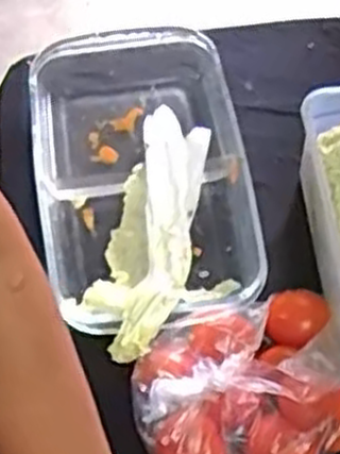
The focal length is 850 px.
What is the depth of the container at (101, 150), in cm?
74.6
